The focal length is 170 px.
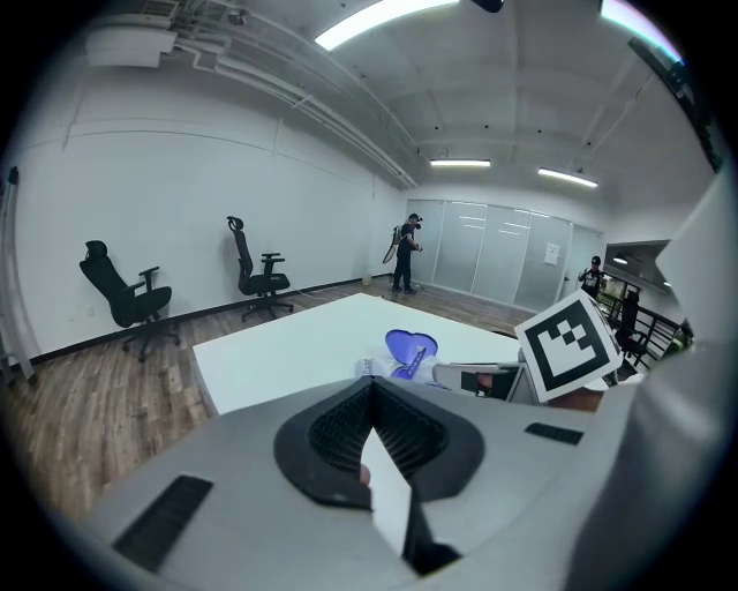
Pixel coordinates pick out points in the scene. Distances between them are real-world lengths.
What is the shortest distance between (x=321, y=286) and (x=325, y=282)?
13.1 centimetres

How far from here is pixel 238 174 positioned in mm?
1522

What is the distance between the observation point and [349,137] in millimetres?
2223

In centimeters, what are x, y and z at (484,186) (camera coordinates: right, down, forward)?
(278.7, -260.6, 336.5)

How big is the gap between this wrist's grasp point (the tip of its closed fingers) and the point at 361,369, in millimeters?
180

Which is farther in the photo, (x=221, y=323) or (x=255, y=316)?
(x=255, y=316)

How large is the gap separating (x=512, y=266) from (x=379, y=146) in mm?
3978

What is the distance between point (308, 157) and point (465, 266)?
157.41 inches

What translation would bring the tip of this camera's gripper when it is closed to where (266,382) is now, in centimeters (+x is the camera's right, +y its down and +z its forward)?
(-16.8, 8.5, 12.1)

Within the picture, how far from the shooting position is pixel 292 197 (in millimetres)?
2194

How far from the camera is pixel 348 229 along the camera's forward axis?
3.26 metres

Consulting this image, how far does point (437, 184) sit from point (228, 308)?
518.1 cm

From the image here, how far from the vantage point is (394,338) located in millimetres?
328

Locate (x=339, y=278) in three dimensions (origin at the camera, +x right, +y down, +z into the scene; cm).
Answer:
(-59.3, -30.0, 338.8)

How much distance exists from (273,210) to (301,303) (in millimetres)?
1338

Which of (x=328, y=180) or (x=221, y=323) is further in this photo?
(x=328, y=180)

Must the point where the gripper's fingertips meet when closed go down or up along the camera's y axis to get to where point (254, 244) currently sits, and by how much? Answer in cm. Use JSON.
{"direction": "up", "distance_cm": 69.3}

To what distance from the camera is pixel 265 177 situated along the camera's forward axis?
1.80 meters

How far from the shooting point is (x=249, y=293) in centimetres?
167.6

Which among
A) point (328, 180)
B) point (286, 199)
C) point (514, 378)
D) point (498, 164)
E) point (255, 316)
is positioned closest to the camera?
point (514, 378)

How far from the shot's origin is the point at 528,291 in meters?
3.20

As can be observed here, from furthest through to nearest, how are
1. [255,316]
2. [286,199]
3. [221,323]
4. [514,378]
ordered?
1. [286,199]
2. [255,316]
3. [221,323]
4. [514,378]

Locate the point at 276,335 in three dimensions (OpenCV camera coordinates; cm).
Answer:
(-21.1, 9.3, 36.0)

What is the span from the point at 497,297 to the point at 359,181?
405.7 cm

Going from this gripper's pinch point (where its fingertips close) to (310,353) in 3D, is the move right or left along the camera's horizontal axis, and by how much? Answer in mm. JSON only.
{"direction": "left", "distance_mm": 123}

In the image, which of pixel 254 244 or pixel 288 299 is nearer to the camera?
pixel 254 244

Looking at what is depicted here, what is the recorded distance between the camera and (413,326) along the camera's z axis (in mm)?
480
